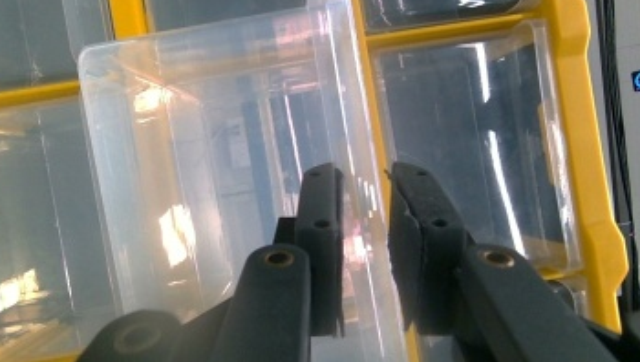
Quick sanity check: point x=13, y=225 more than 10 in out from the camera? True or false? false
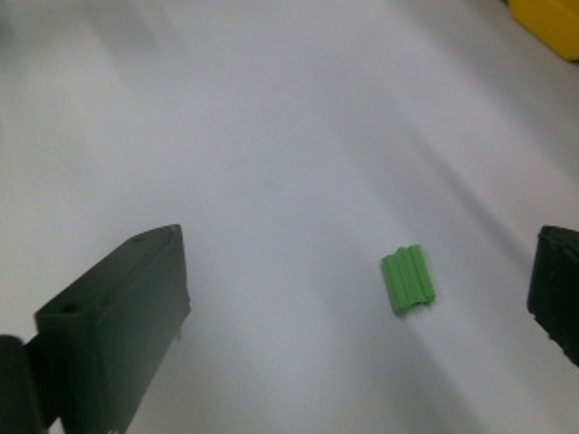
Quick sanity check: point x=368, y=380 more than 14 in out from the camera? True or false? false
